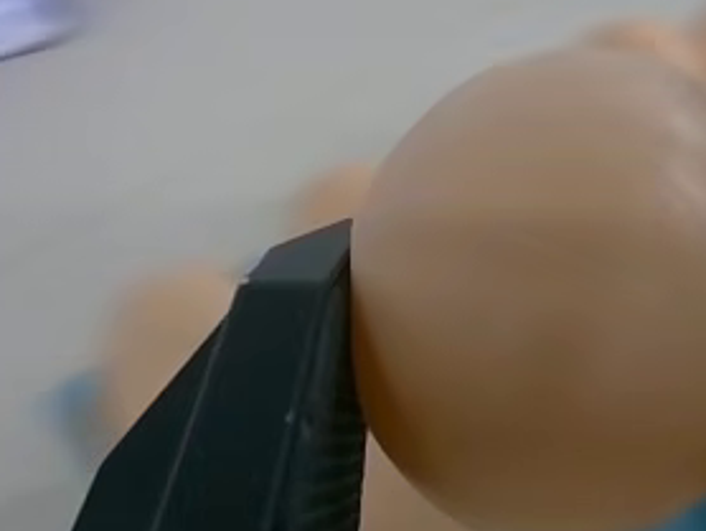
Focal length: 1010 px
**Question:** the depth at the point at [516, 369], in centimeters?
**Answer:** Looks like 8.2 centimeters.

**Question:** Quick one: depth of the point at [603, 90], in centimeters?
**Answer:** About 8.6 centimeters from the camera.

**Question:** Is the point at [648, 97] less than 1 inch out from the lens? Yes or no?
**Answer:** no

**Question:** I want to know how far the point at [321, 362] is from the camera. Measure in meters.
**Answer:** Close to 0.079 meters.

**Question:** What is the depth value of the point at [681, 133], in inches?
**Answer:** About 3.3 inches.

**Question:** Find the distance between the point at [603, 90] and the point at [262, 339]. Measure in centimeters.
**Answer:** roughly 3.6 centimeters

